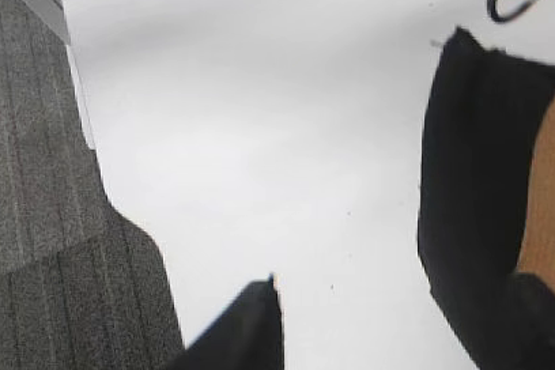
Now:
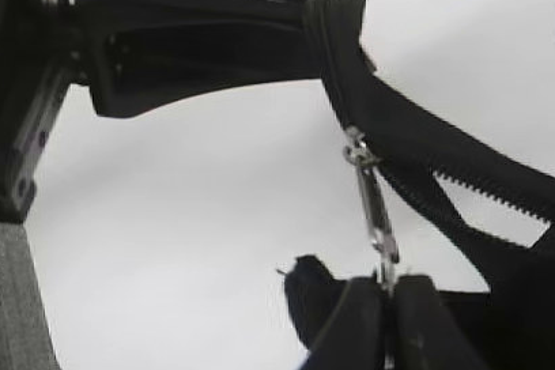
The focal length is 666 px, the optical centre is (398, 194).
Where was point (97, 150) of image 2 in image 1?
[162, 13]
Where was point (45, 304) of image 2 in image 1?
[98, 143]
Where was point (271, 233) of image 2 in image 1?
[327, 107]
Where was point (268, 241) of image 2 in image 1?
[324, 113]
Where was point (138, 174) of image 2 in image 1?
[201, 40]
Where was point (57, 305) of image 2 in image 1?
[111, 145]
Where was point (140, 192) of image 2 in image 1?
[203, 56]
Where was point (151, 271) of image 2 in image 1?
[208, 126]
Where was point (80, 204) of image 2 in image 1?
[142, 59]
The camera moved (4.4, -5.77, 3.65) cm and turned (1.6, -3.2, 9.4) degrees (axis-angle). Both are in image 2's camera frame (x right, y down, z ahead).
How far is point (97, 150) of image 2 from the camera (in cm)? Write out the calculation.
In image 1: (162, 13)
Lens distortion: small
Without the rotation = (162, 13) rotated by (-1.6, 3.2, -9.4) degrees = (180, 73)
Disparity in x = 180 - 97 = 83 px
Pixels from centre = 180 - 398 = -218 px
Depth = (focal length · move right - pixels from centre · move ahead) / disparity = (666 · 4.4 - (-218) · 3.65) / 83 = (2930.4 - (-795.7)) / 83 = 3726.1 / 83 = 44.9 cm
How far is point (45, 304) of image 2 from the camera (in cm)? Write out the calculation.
In image 1: (98, 143)
Lens distortion: small
Without the rotation = (98, 143) rotated by (-1.6, 3.2, -9.4) degrees = (139, 208)
Disparity in y = 208 - 304 = -96 px
Pixels from centre = 208 - 194 = 14 px
Depth = (focal length · move down - pixels from centre · move ahead) / disparity = (666 · (-5.77) - 14 · 3.65) / (-96) = (-3842.82 - 51.1) / (-96) = -3893.92 / (-96) = 40.6 cm
